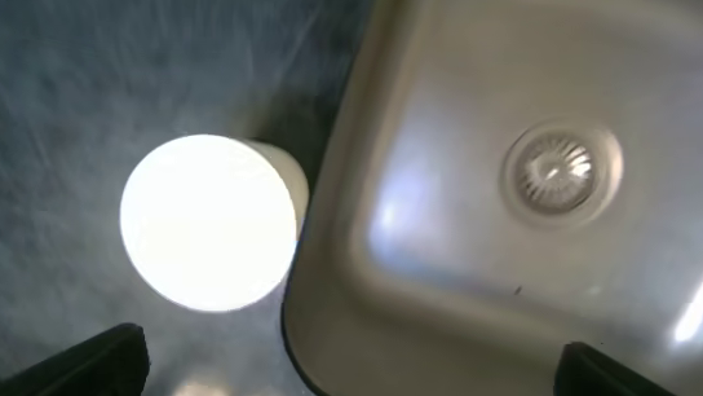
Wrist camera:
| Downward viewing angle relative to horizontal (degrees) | 81 |
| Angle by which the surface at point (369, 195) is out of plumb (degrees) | 86 |
